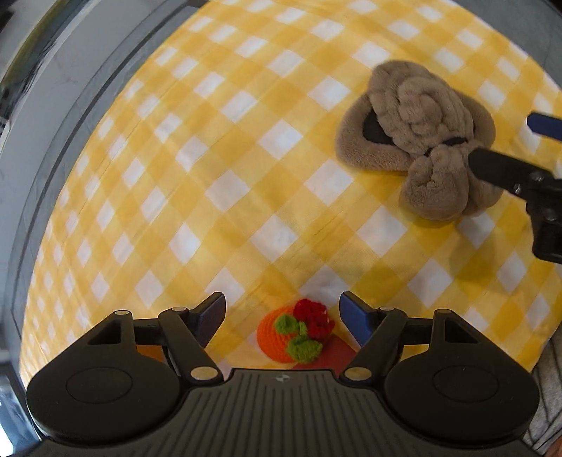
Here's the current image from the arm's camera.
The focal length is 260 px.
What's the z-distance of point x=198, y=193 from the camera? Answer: 20.8 centimeters.
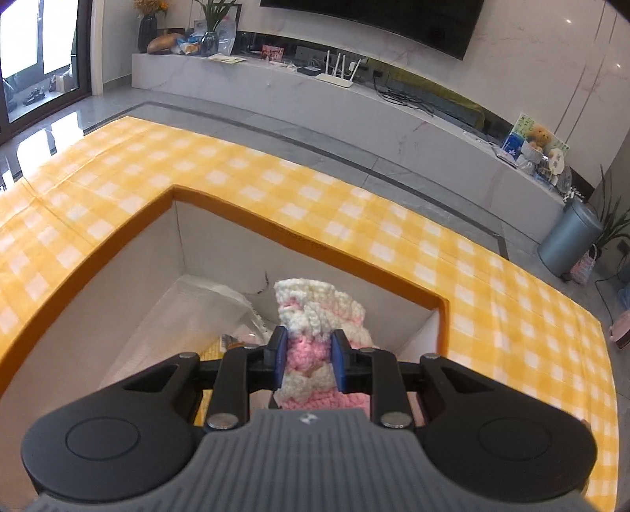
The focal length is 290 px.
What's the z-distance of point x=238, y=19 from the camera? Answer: 133.7 centimeters.
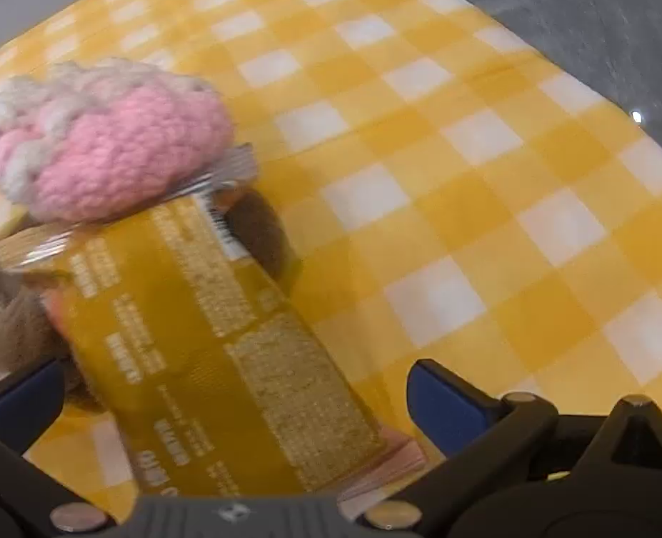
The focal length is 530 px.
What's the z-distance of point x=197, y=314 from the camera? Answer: 13.0 centimeters.
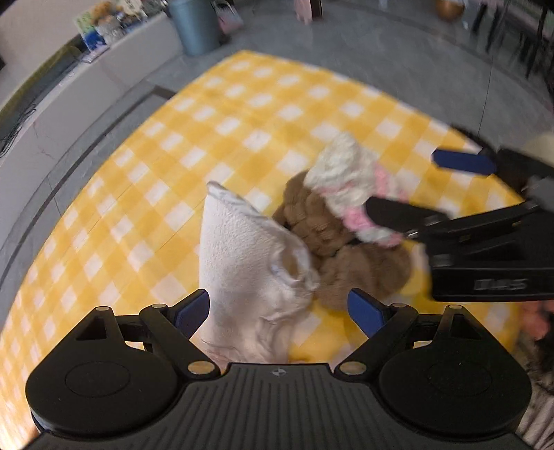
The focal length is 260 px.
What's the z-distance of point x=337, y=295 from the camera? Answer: 16.9 centimeters.
